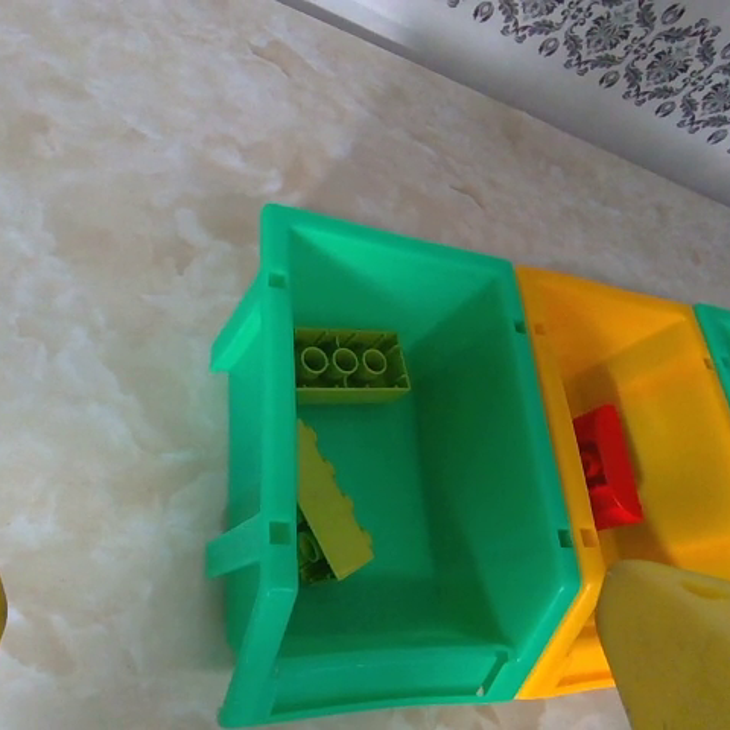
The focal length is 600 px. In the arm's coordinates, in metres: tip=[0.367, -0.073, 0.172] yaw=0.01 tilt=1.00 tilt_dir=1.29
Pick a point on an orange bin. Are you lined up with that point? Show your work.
Orange bin: at (671, 396)
Where the gripper would land if lowered vertically: (125, 641)
Error right in the picture ≈ 0.251 m
Error up in the picture ≈ 0.120 m
Picture right, in the arm's axes = (cos(yaw), sin(yaw)) = (cos(0.01), sin(0.01)) = (1.000, 0.010)
Picture up, in the arm's axes = (-sin(yaw), cos(yaw)) = (-0.010, 1.000)
Move = error right × picture right + error up × picture up = 0.251 × (1.000, 0.010) + 0.120 × (-0.010, 1.000) = (0.250, 0.123) m
New position = tip + move = (0.367, -0.073) + (0.250, 0.123) = (0.617, 0.050) m
Distance to move = √(0.250² + 0.123²) = 0.279 m
Lined up (within 0.02 m)? 0.279 ≥ 0.02, so no
